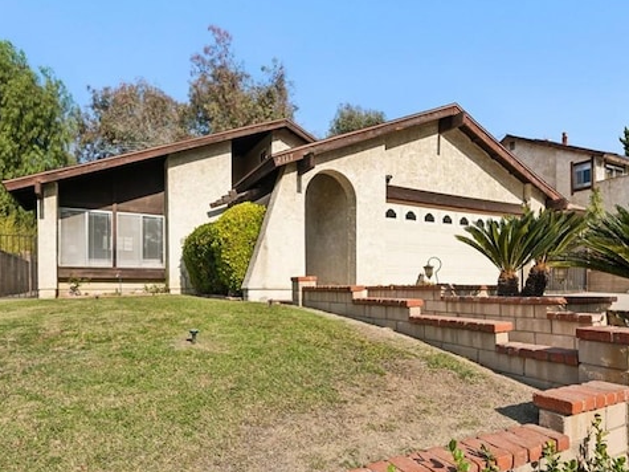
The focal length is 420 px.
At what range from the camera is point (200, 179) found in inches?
542

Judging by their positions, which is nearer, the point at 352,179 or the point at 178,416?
the point at 178,416

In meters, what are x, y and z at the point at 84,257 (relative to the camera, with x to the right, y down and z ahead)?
(-6.59, 0.64, 12.52)

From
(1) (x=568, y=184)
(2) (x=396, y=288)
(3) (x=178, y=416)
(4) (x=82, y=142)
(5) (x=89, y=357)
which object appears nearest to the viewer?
(3) (x=178, y=416)

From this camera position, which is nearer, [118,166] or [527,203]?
[118,166]

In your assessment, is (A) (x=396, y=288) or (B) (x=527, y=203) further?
(B) (x=527, y=203)

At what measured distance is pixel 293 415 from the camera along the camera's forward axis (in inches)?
148

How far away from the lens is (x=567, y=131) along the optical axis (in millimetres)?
29147

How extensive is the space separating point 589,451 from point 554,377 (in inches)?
51.2

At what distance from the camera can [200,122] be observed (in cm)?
3134

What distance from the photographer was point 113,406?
12.4ft

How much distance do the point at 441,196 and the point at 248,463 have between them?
38.1ft

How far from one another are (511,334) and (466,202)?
8.28m

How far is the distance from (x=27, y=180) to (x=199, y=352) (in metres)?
9.08

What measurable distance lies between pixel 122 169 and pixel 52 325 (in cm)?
796

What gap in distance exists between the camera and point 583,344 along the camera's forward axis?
13.1 feet

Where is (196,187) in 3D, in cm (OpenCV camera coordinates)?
(-370, -152, 1371)

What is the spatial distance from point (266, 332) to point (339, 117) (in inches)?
1096

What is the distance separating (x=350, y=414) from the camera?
3815 millimetres

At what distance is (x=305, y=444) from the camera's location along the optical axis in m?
3.27

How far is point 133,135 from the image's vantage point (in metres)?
29.9

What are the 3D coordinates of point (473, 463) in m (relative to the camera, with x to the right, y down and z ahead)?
(1.02, 1.45, 2.60)

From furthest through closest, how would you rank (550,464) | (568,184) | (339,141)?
(568,184) > (339,141) > (550,464)
